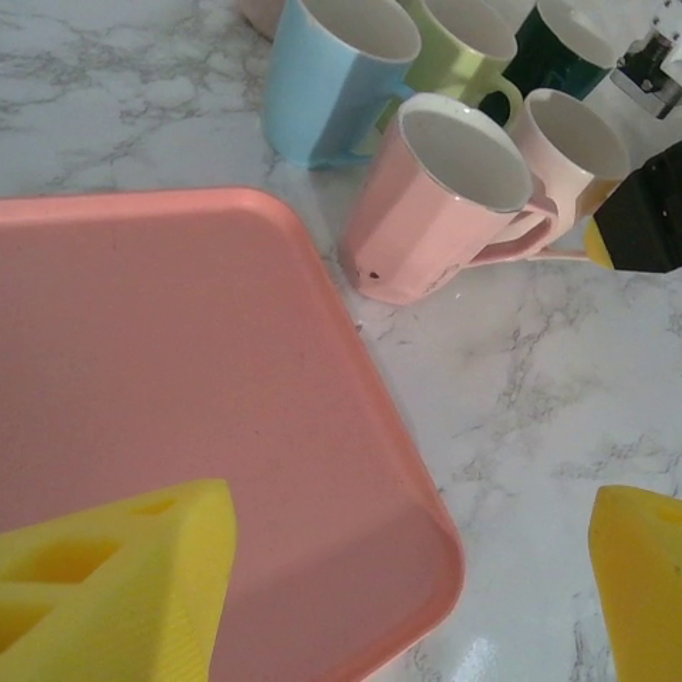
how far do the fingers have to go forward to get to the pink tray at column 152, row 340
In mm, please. 169 millimetres
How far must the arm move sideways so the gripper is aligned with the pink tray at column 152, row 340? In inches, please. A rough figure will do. 5 inches to the left
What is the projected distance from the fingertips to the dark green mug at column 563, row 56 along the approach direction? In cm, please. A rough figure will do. 42 centimetres
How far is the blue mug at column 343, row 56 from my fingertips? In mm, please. 285 millimetres
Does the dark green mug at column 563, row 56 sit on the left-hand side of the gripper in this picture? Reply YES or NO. NO
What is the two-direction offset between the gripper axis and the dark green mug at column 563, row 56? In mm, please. 114 millimetres to the right, 52 millimetres up
